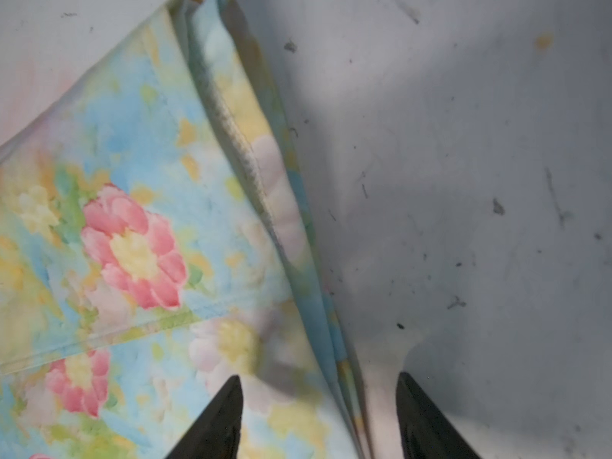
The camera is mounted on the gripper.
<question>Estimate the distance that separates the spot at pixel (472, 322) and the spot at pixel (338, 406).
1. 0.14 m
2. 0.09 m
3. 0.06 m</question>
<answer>3</answer>
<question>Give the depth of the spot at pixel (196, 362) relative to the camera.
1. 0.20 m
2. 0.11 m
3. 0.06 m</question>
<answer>2</answer>
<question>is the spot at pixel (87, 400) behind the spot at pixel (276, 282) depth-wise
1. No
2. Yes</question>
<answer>2</answer>
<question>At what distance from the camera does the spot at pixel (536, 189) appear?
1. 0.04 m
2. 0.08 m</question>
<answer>2</answer>
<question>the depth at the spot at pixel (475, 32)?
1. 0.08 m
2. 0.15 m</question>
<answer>1</answer>
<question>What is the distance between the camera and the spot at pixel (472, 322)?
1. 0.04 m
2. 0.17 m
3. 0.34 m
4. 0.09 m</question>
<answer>4</answer>
